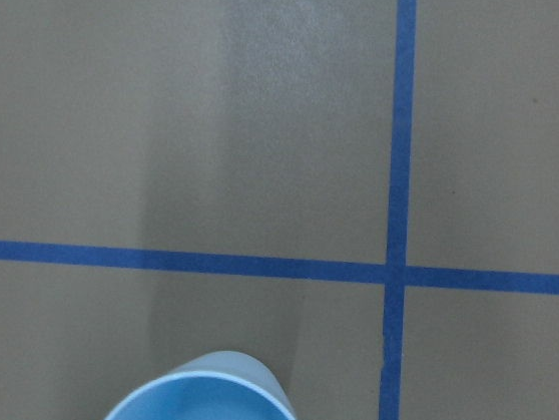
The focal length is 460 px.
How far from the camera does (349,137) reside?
240 mm

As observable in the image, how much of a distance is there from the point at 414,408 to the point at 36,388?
0.624 feet

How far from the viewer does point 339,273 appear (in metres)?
0.236

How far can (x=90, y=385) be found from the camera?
0.763 feet

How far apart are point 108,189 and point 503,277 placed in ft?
0.677

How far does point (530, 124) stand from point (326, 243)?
12.2cm

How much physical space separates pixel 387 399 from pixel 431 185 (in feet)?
0.359

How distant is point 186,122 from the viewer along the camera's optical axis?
0.787 ft

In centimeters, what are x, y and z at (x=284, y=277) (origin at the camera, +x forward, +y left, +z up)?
(23.6, -0.2, -3.4)

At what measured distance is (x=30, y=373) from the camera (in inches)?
9.15

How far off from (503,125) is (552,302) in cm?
9.2

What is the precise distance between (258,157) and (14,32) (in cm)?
14.9

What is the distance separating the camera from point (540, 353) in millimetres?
235

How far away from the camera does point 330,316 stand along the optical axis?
23.5 cm

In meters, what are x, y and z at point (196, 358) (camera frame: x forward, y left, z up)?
(0.227, 0.041, -0.073)

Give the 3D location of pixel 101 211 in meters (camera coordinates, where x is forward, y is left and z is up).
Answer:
(0.237, 0.092, -0.001)

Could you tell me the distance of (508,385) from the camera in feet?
0.768

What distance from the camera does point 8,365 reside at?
0.233 meters
